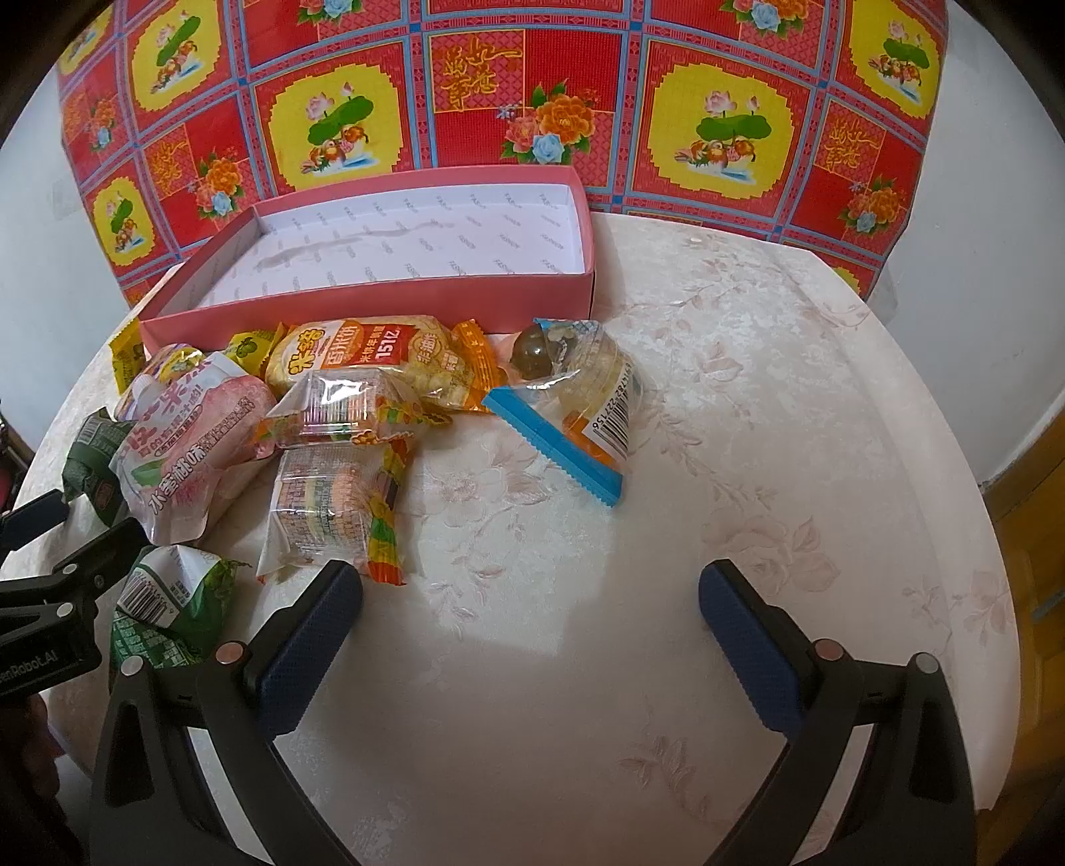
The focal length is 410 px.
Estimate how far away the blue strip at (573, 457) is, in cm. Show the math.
Actual size ≈ 5.1 cm
Endpoints: (489, 390), (619, 494)
Size in the image = √((619 − 489)² + (494 − 390)²) = 166 px
Depth = focal length × actual size / size in the image = 410 × 5.1 / 166 = 12.6 cm
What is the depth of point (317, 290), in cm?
15.2
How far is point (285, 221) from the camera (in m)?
0.270
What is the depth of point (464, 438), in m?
0.144
